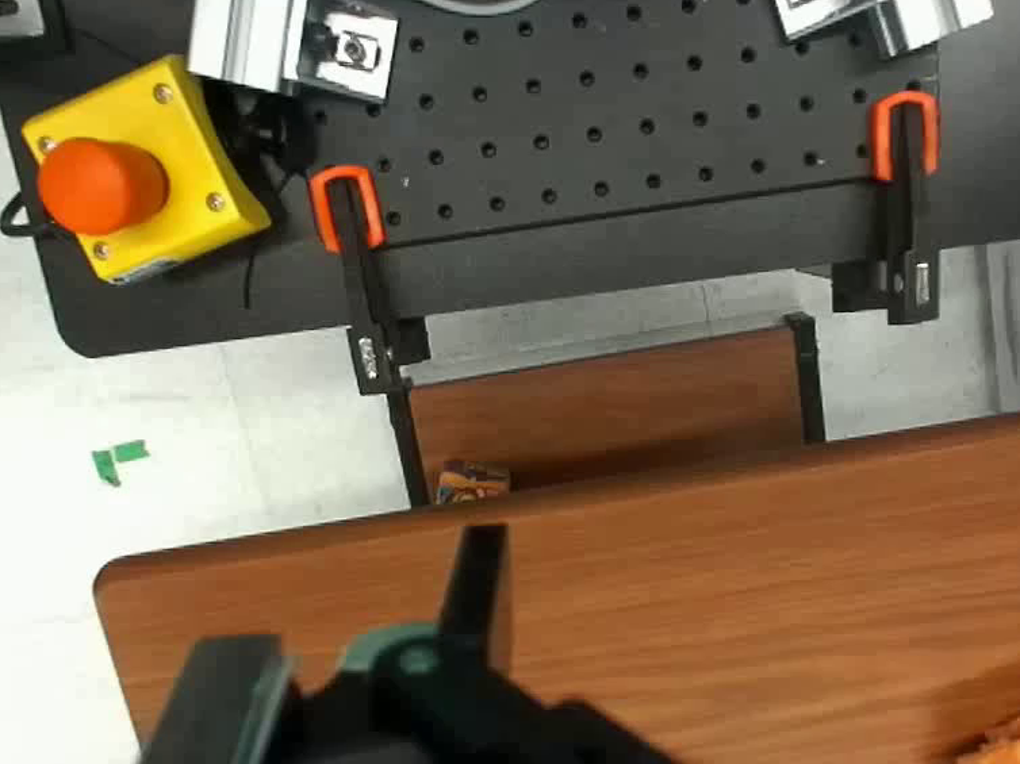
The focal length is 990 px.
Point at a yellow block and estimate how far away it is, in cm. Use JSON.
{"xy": [146, 110], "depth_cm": 43.9}
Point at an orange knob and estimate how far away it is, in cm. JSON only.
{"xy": [103, 177], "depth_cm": 41.5}
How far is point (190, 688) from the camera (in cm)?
10.7
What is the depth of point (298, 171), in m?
0.477
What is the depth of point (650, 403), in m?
0.919
